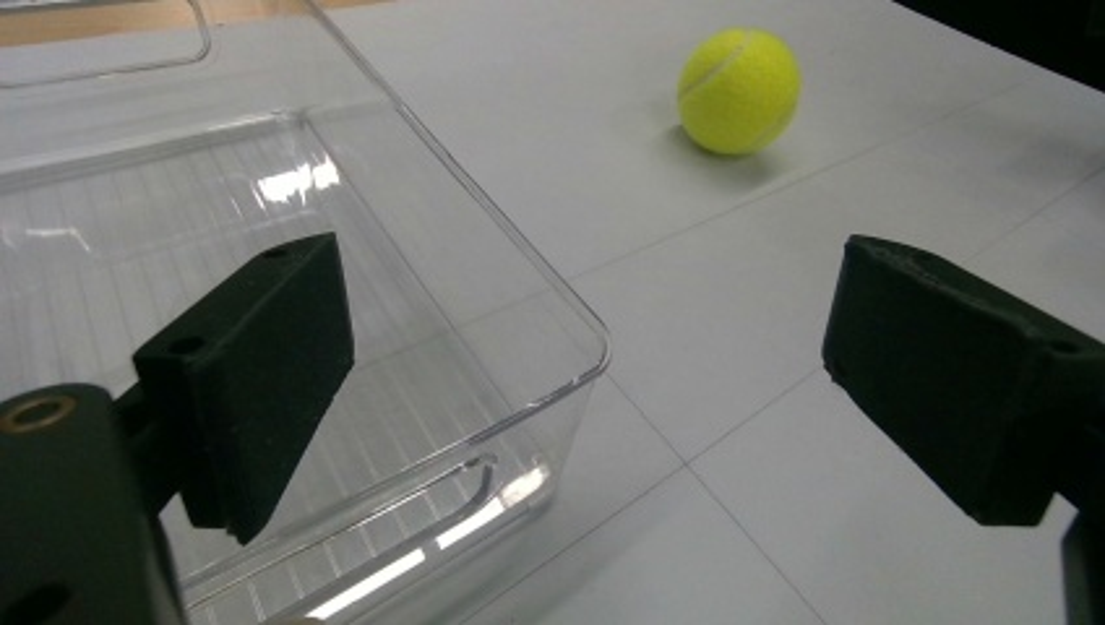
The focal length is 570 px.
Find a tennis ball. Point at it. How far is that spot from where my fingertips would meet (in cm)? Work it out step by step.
Where the fingertips would meet: at (577, 288), depth ≈ 10.8 cm
Tennis ball: at (741, 79), depth ≈ 29.0 cm
Ahead = object depth - fingertip depth = 29.0 - 10.8 = 18.2 cm
Right of the fingertips ≈ 9.3 cm
Down from the fingertips ≈ -11.6 cm
Distance = sqrt(ahead^2 + right^2 + down^2) = sqrt(18.2^2 + 9.3^2 + (-11.6)^2) = 23.5 cm
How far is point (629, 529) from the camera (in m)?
0.180
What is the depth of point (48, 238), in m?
0.223
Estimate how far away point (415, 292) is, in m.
0.233
